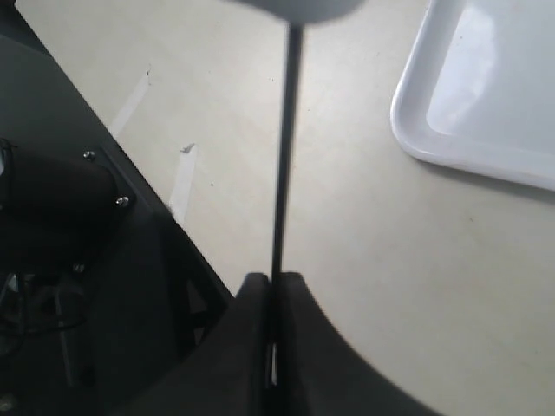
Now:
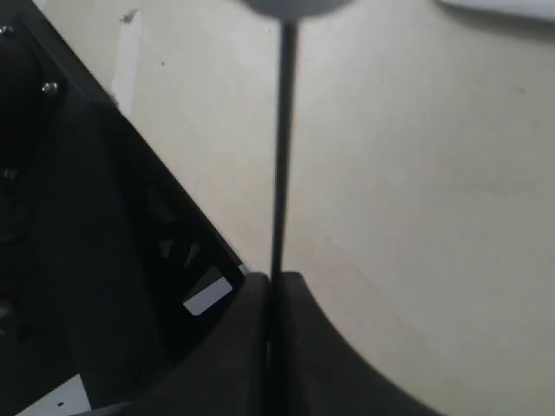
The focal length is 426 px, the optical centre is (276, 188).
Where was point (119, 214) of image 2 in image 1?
[167, 302]
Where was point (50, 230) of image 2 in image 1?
[107, 315]
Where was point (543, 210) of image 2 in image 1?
[490, 305]
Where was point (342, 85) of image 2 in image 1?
[346, 208]
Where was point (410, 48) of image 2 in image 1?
[393, 186]
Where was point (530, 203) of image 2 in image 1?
[481, 299]
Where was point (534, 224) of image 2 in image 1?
[485, 315]
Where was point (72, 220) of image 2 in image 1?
[127, 307]
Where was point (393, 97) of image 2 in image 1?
[382, 219]
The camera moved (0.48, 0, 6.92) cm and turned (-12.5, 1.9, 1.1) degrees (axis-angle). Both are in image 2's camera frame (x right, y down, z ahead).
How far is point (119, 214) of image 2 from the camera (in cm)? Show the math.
In image 1: (167, 302)
Lens distortion: small
With the camera's turn undone = (167, 302) rotated by (12.5, -1.9, -1.1) degrees = (157, 209)
Parallax in x = 157 - 119 = 38 px
Pixels from centre = 157 - 276 = -119 px
Depth = (focal length × move right - pixels from centre × move ahead) / parallax = (426 × 0.48 - (-119) × 6.92) / 38 = (204.48 - (-823.48)) / 38 = 1027.96 / 38 = 27.1 cm
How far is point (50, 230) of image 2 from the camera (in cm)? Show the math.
In image 1: (107, 315)
Lens distortion: small
With the camera's turn undone = (107, 315) rotated by (12.5, -1.9, -1.1) degrees = (99, 223)
Parallax in x = 99 - 50 = 49 px
Pixels from centre = 99 - 276 = -177 px
Depth = (focal length × move right - pixels from centre × move ahead) / parallax = (426 × 0.48 - (-177) × 6.92) / 49 = (204.48 - (-1224.84)) / 49 = 1429.32 / 49 = 29.2 cm
